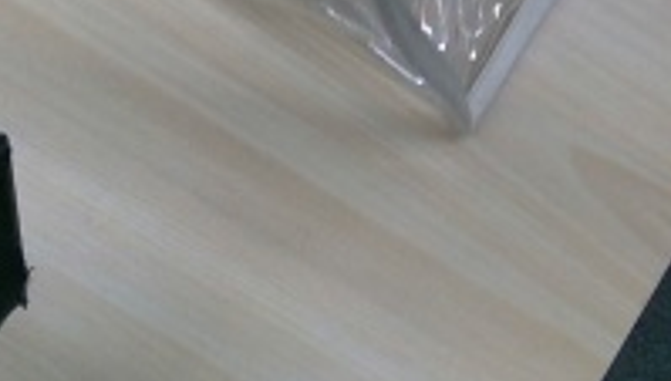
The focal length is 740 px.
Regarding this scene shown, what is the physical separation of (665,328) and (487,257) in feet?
2.784

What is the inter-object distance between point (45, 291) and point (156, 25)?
0.369 feet

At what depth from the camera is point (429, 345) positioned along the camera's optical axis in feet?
0.989

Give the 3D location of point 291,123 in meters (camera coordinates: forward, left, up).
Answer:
(0.288, 0.017, 0.027)

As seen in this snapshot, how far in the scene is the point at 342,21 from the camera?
0.936ft

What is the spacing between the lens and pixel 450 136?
0.965 feet

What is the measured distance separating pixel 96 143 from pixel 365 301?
12.3 centimetres

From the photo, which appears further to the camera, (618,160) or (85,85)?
(618,160)

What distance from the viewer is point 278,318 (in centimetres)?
29.5

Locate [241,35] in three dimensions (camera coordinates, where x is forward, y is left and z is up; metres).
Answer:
(0.283, 0.037, 0.061)

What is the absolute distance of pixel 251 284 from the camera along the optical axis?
293mm

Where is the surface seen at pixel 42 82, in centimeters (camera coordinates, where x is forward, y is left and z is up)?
(27.8, 11.4, 4.2)

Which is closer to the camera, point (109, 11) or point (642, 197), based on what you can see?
point (109, 11)

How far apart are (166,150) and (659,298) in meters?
0.917

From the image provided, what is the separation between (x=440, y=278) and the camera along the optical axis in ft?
0.982

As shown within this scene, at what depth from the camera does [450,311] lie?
30.1cm

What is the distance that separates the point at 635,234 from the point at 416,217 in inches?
3.55

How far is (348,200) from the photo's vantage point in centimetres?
29.3

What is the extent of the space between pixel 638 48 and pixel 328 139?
132 millimetres

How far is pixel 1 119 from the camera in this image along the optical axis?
0.914 feet
